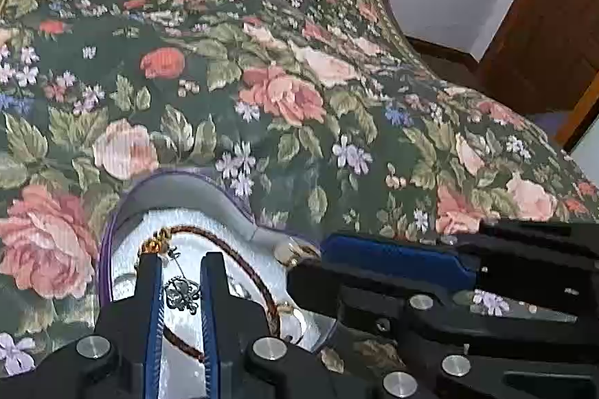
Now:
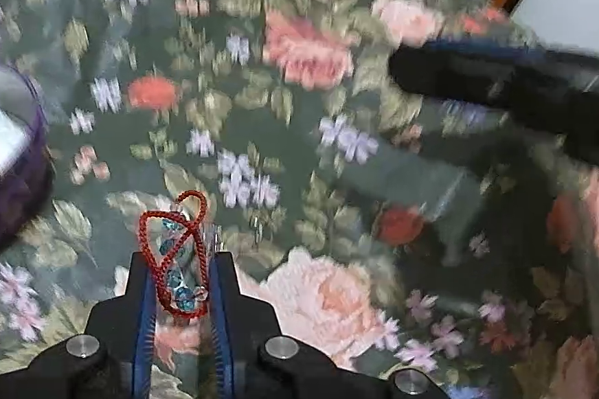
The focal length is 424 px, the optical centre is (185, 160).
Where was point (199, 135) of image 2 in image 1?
hidden
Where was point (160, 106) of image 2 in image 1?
hidden
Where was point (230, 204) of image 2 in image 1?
hidden
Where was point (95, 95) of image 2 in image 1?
hidden
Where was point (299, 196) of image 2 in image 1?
hidden
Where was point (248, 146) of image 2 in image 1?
hidden
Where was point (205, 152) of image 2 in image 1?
hidden
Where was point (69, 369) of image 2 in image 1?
on the gripper
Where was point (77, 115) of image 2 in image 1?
hidden
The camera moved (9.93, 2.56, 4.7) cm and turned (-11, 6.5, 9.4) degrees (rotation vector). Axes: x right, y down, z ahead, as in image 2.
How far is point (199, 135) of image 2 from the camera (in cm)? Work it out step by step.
Match in image 1: hidden, so can't triangulate
Depth by eye ~ 18.1 cm
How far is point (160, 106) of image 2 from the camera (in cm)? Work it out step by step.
Match in image 1: hidden, so can't triangulate
Depth by eye ~ 18.9 cm
